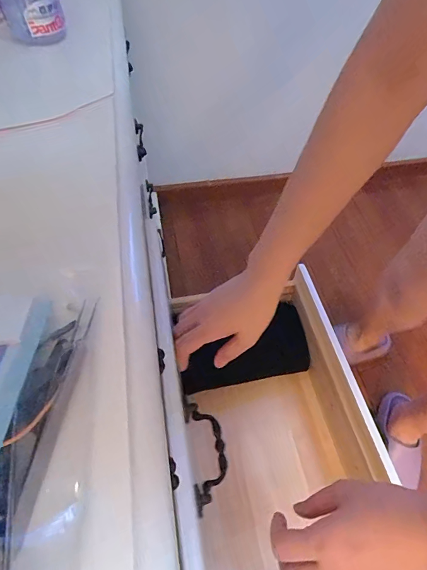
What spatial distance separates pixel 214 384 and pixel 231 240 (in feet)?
2.195

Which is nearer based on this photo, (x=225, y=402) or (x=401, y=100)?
(x=401, y=100)

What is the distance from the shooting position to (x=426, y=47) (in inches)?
9.99

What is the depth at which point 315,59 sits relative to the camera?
2.730 ft

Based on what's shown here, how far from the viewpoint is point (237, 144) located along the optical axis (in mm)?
962

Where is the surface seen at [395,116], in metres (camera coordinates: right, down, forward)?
(0.156, -0.144, 0.293)

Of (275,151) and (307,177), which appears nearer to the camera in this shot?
(307,177)

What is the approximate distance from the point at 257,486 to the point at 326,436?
0.132 metres

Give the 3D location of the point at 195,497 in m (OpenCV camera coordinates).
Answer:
(-0.016, 0.204, 0.354)

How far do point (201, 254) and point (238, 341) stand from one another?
0.797 meters

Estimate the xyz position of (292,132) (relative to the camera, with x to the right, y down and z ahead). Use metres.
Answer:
(0.230, -0.434, 1.010)

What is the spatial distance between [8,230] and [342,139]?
1.019 ft

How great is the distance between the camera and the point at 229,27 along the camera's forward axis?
63.4 centimetres

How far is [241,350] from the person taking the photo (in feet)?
1.282

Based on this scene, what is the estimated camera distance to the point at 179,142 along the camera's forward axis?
870mm

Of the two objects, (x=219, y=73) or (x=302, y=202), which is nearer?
(x=302, y=202)

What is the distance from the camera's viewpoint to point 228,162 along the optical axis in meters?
1.013

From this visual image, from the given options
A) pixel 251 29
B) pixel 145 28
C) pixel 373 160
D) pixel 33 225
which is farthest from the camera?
pixel 251 29

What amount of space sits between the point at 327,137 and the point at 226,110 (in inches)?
23.20

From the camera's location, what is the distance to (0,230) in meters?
0.342

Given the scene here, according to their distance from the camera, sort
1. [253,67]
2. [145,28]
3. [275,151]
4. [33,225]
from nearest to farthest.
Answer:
1. [33,225]
2. [145,28]
3. [253,67]
4. [275,151]

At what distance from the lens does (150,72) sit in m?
0.637

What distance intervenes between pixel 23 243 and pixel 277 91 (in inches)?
29.41
